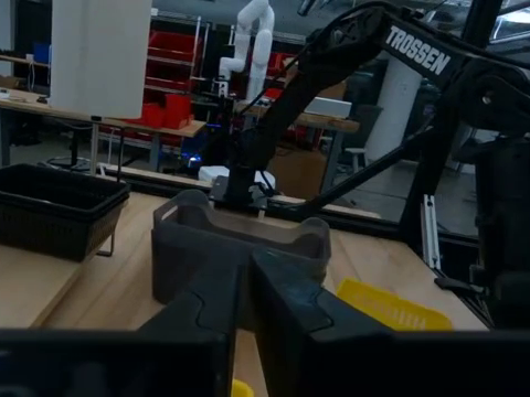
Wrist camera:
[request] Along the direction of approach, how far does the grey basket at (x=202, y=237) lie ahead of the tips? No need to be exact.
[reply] Around 24 cm.
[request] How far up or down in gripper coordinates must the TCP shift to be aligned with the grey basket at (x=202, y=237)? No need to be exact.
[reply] 11 cm down.
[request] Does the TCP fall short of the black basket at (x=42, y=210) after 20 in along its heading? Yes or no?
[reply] No.
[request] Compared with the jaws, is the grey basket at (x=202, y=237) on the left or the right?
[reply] Left.
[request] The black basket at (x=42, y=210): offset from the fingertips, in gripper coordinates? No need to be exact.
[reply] 19 cm to the left, 8 cm down, 25 cm forward.
